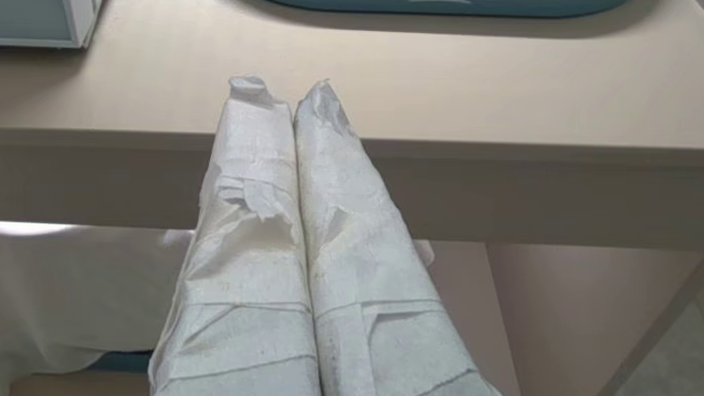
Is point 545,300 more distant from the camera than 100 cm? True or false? False
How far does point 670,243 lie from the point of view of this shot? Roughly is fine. Roughly 51 cm
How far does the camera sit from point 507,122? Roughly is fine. Roughly 43 cm
